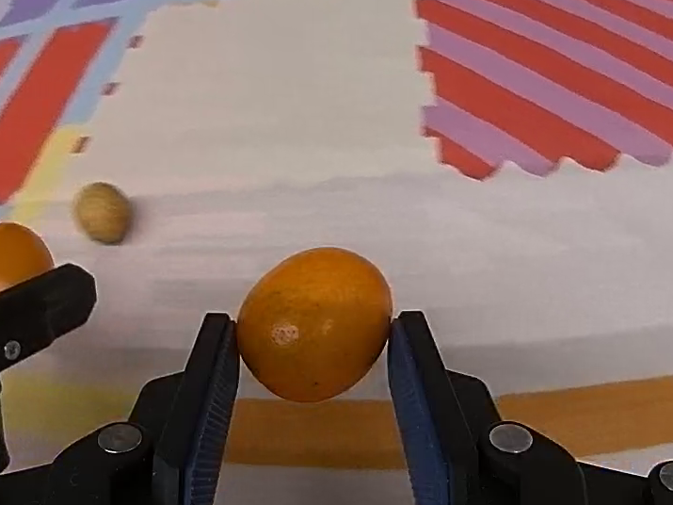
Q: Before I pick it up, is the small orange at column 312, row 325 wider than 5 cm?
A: No
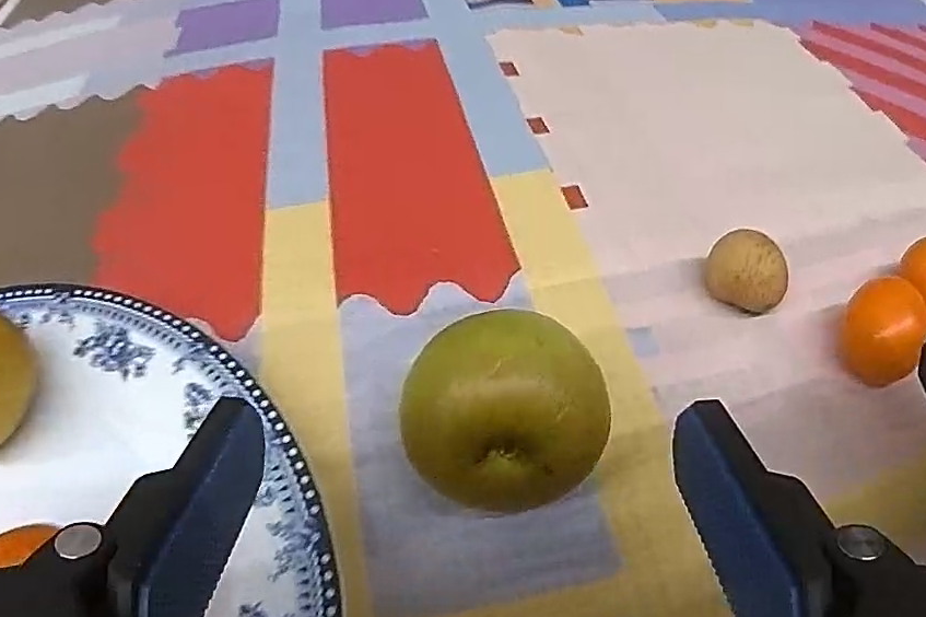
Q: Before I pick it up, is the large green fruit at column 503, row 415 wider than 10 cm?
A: No
